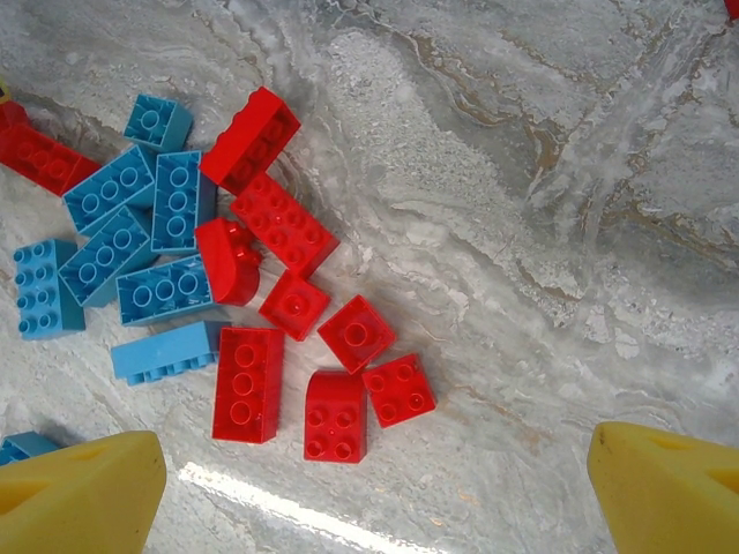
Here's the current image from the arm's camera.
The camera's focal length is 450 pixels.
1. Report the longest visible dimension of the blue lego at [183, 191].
I'd put the blue lego at [183, 191] at 7 centimeters.
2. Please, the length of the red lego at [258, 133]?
Probably 6 centimeters.
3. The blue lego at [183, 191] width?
I'd estimate 4 centimeters.
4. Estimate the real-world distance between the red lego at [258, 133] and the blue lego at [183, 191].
Best guess: 6 centimeters.
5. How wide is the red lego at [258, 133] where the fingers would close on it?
Looks like 3 centimeters.
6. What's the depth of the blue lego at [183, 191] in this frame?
It's 28 centimeters away.
